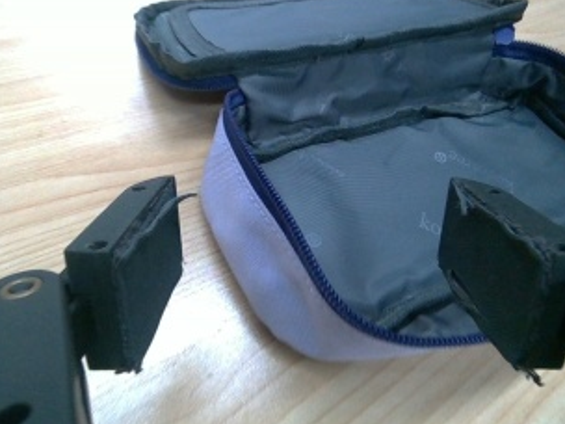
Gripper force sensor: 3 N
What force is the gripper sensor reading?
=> The gripper force sensor reads 3 N.
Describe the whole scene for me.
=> An open zippered fabric case sits on a light wood-grain surface, with its lid folded back to show a dark grey lining. The outside is pale lavender and the zipper is dark blue. Two dark gripper fingers reach in from the left and right.
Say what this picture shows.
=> It shows a robot gripper's dark fingers in front of an open, pale zippered case on a wooden surface.
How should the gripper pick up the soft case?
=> Pinch one of its upright side walls gently, since the fabric is soft and may fold.
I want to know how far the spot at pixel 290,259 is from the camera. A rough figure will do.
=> 13 cm.
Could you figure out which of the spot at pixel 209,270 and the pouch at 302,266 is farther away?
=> The spot at pixel 209,270.
